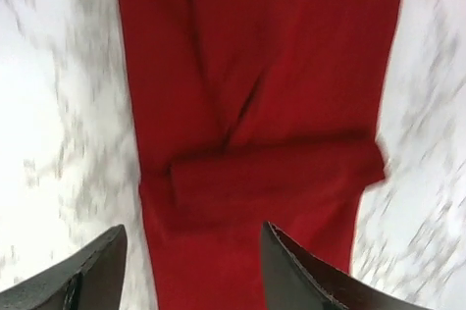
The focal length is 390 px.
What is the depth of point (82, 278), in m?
0.092
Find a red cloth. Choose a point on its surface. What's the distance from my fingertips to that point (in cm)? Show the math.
Where the fingertips would meet: at (191, 232), depth ≈ 14.9 cm
Red cloth: at (256, 45), depth ≈ 23.8 cm
Ahead = object depth - fingertip depth = 23.8 - 14.9 = 8.9 cm
Right of the fingertips ≈ 3.9 cm
Down from the fingertips ≈ -10.4 cm
Distance = √(ahead² + right² + down²) = √(8.9² + 3.9² + (-10.4)²) = 14.2 cm
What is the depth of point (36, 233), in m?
0.267
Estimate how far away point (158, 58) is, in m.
0.236
